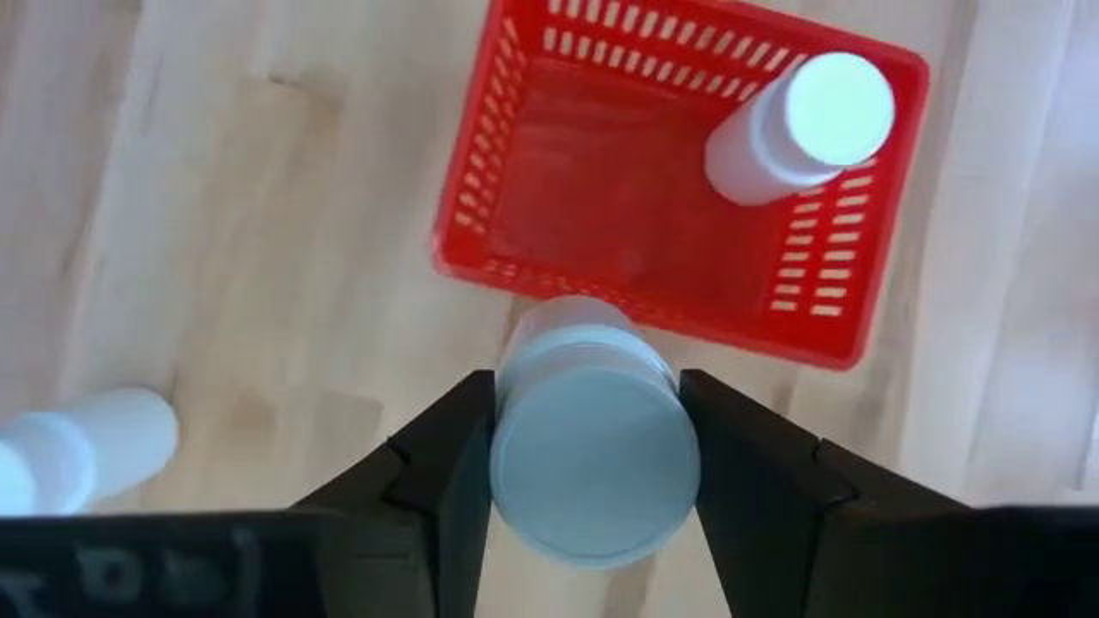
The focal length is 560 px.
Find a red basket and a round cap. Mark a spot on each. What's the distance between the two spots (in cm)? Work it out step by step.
Red basket: pixel (586, 213), depth: about 23.8 cm
Round cap: pixel (842, 105), depth: about 17.3 cm
Difference in the image plane: about 7.9 cm
Depth difference = 23.8 - 17.3 = 6.5 cm
Straight-line distance = sqrt(difference in the image plane^2 + depth difference^2) = sqrt(7.9^2 + 6.5^2) = 10.2 cm
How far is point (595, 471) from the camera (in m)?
0.090
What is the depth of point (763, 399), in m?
0.247
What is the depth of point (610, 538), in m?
0.091
